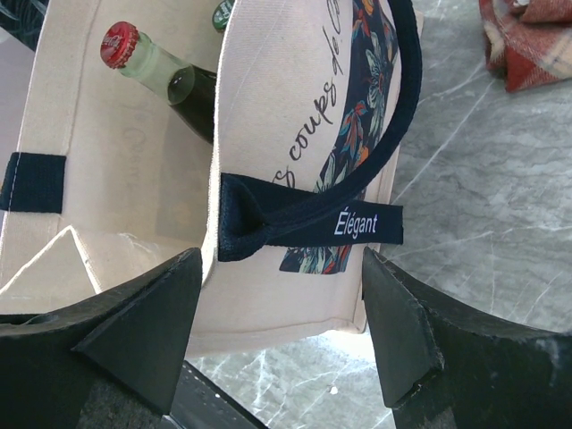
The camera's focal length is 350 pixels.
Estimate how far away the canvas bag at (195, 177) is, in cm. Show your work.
Actual span: about 30.9 cm
Edge pixels: (5, 177), (391, 177)
Apparent span = 391 - 5 = 386 px
Depth = focal length * actual span / apparent span = 350 * 30.9 / 386 = 28.0 cm
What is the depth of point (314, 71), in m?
0.178
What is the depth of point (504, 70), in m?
0.313
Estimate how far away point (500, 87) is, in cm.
31.9
